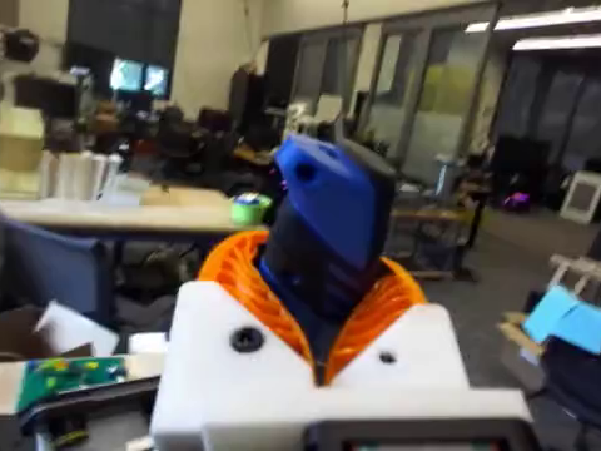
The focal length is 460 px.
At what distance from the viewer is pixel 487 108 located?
20.451 ft

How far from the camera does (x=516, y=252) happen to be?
694.3 centimetres

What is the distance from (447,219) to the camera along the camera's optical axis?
483.4 centimetres

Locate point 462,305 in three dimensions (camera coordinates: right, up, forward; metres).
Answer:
(1.533, -0.752, 4.296)

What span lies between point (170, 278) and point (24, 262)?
5.205ft

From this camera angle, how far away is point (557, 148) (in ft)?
20.814

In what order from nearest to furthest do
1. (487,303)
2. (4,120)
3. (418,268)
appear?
(4,120) < (487,303) < (418,268)

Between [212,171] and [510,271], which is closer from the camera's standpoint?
[212,171]

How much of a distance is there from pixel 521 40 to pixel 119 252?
5.719m

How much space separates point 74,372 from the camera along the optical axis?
0.791 metres

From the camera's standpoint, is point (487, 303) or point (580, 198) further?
point (580, 198)

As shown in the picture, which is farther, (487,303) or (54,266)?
(487,303)

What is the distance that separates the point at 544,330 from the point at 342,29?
5817 millimetres

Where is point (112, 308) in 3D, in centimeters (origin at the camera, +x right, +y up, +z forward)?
(-57.0, -25.3, 141.3)

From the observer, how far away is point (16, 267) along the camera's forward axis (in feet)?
5.065

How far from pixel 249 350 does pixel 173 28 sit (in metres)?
7.439

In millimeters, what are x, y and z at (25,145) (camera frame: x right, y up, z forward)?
(-1302, 378, 2210)

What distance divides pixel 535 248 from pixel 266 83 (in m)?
4.794

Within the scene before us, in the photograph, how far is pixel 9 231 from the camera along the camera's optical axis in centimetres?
145.6

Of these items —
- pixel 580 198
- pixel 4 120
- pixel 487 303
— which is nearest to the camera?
pixel 4 120

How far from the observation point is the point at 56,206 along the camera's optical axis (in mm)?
2242

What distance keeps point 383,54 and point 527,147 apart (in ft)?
8.126

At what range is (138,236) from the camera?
2244 mm
